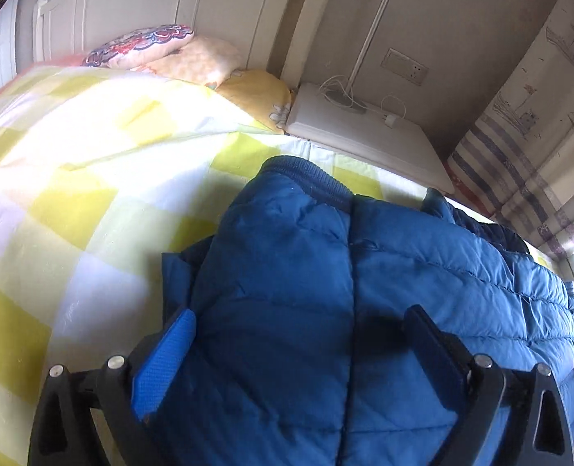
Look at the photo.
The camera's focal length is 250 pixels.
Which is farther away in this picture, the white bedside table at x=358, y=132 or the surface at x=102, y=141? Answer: The white bedside table at x=358, y=132.
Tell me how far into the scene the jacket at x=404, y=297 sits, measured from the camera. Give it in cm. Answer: 12.1 cm.
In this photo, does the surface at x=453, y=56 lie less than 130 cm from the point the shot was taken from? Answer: Yep.
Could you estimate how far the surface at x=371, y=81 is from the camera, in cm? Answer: 78.2 cm.
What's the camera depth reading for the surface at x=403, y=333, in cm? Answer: 10.7 cm.
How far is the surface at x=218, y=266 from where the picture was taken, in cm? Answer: 11.7 cm.
